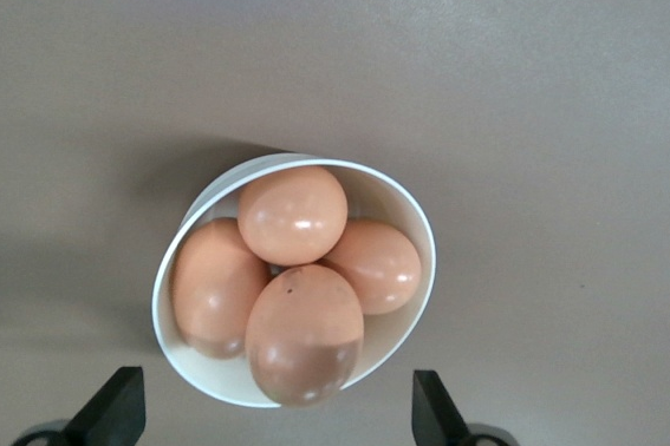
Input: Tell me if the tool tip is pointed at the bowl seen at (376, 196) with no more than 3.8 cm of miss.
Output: No
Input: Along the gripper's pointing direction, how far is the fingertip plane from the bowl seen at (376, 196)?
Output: 0.042 m
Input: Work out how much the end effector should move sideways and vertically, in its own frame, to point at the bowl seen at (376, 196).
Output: 0.039 m right; 0.063 m up
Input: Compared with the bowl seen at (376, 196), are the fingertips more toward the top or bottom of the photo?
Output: Bottom
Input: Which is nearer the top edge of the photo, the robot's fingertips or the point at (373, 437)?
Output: The robot's fingertips
